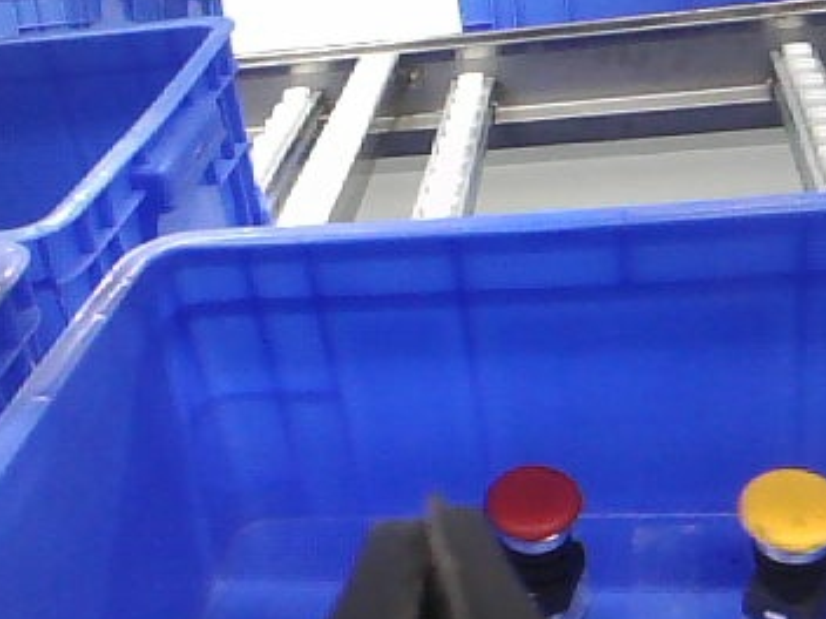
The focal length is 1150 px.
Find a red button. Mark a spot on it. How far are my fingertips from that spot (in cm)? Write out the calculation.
Where the fingertips would meet: at (435, 601), depth: about 11.7 cm
Red button: at (536, 500), depth: about 45.8 cm
Forward = object depth - fingertip depth = 45.8 - 11.7 = 34.1 cm
Right of the fingertips: about 4.9 cm
Down from the fingertips: about 5.3 cm
Distance = sqrt(forward^2 + right^2 + down^2) = sqrt(34.1^2 + 4.9^2 + 5.3^2) = 34.9 cm
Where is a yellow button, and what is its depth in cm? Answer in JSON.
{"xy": [796, 512], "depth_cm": 43.1}
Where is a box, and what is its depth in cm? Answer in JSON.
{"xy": [15, 1], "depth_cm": 159.2}
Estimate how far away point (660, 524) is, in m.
0.537
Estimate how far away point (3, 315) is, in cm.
49.0
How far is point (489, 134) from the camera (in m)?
1.140
